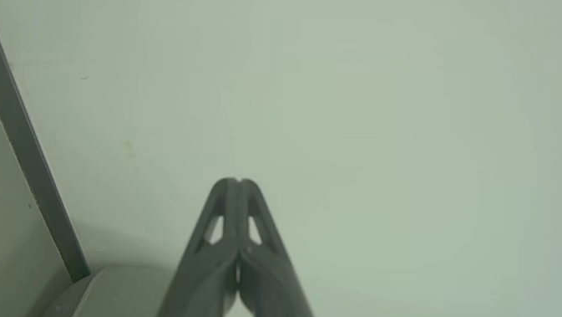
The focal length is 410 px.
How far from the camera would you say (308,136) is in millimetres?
668

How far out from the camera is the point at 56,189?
71.5 cm

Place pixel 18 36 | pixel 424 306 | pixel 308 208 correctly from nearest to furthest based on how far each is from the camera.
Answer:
1. pixel 18 36
2. pixel 308 208
3. pixel 424 306

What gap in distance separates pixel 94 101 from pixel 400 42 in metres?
0.471

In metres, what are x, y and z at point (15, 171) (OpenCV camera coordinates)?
(-0.476, 0.021, 0.678)

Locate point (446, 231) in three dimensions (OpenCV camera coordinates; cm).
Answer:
(29.1, 13.0, 75.3)

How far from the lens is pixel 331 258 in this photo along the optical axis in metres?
0.791

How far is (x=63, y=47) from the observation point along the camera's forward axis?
58.9 cm

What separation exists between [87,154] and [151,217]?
0.165 metres

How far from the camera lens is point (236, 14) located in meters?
0.576

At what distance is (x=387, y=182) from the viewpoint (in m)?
0.708

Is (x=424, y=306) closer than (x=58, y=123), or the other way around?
(x=58, y=123)

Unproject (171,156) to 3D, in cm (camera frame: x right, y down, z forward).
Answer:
(-18.6, -0.3, 68.2)

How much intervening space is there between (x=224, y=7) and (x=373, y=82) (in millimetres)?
242

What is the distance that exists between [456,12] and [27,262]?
0.809 metres

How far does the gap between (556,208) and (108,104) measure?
2.496 ft

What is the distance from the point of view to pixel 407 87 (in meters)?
0.628

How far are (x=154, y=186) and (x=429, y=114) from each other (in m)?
0.468

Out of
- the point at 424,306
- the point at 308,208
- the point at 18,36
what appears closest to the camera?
the point at 18,36

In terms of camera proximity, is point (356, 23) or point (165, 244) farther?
point (165, 244)

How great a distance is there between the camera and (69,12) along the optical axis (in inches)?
22.22

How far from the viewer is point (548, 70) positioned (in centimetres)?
61.2

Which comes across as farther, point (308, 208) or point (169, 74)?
point (308, 208)
